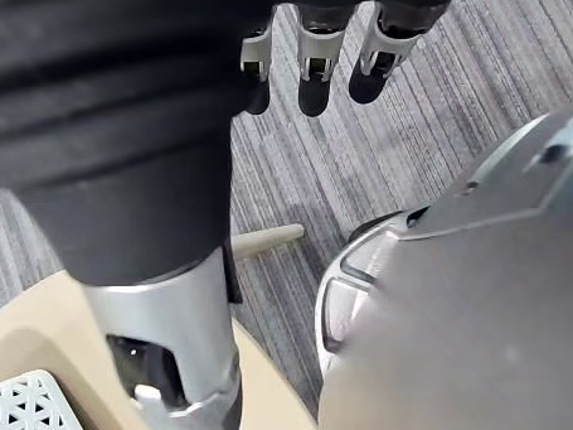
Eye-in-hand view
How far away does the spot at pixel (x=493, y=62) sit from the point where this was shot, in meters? 0.551 meters.
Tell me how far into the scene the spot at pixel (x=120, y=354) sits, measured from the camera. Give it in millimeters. 63 millimeters.
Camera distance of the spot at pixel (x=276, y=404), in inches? 8.4 inches.
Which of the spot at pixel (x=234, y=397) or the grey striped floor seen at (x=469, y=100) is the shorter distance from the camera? The spot at pixel (x=234, y=397).
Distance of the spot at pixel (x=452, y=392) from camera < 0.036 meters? No.
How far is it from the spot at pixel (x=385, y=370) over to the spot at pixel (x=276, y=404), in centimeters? 14.9 centimeters.
